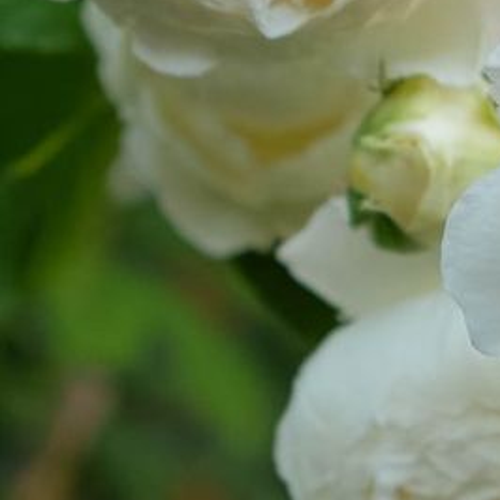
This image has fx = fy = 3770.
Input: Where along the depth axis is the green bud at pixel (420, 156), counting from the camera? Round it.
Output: Around 50 cm.
